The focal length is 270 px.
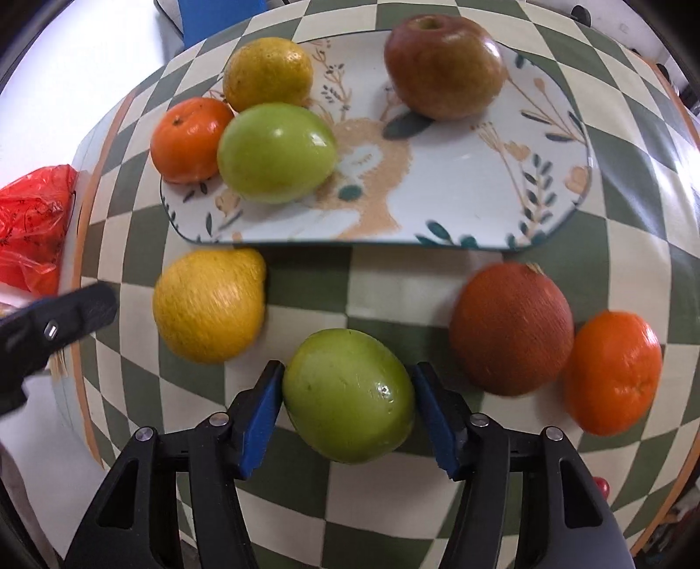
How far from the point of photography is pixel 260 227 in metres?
0.133

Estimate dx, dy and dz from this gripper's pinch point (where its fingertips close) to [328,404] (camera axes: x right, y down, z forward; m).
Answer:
(-0.008, 0.001, -0.041)

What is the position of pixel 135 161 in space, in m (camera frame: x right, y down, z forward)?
(-0.244, -0.156, 0.208)

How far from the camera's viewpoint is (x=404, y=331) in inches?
5.23

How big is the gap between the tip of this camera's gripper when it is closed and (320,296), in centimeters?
4.3

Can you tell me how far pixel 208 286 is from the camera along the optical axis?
107 mm

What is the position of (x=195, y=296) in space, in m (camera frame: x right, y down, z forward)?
(-0.066, 0.000, 0.104)

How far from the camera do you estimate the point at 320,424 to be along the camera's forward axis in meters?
0.089

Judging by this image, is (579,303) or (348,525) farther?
(348,525)

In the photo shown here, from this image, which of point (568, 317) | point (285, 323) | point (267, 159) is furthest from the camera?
point (285, 323)

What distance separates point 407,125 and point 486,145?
0.045 meters

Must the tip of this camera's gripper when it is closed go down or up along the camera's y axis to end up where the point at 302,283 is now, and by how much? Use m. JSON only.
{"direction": "up", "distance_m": 0.044}

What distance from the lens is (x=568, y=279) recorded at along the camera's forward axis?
11.0cm

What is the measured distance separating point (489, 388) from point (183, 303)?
0.130m

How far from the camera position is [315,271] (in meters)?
0.146

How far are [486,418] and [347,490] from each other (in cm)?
11.4

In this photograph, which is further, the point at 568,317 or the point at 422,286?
the point at 422,286

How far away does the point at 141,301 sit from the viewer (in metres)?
0.188

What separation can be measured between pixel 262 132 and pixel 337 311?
0.095 meters

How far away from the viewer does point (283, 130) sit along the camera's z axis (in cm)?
9.6

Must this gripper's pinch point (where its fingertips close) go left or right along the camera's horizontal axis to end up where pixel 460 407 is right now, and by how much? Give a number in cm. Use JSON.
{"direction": "right", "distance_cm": 3.7}

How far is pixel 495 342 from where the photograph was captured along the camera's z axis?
3.15 inches

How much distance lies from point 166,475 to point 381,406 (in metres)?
0.076

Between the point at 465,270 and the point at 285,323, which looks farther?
the point at 285,323

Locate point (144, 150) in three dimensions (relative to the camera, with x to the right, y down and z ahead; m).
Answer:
(-0.230, -0.165, 0.205)

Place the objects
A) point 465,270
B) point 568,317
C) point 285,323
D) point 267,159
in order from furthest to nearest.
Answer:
1. point 285,323
2. point 465,270
3. point 267,159
4. point 568,317

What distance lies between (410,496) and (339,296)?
128 mm
